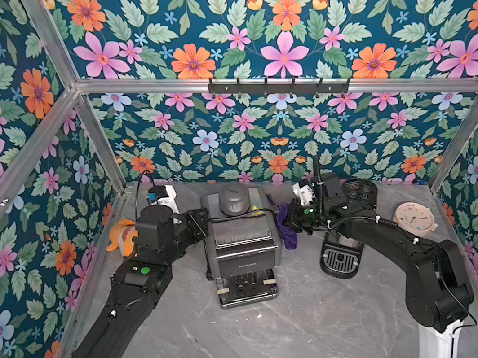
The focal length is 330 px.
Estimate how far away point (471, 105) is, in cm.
101.5
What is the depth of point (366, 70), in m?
0.934
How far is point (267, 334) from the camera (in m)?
0.881
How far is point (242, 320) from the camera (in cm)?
90.4
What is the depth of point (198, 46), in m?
0.876
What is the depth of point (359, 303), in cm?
93.6
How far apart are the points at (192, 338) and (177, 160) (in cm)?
61.9
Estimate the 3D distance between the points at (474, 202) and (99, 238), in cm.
125.0
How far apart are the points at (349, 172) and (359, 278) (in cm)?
42.9
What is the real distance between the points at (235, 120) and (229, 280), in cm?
50.8
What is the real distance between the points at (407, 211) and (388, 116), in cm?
32.2
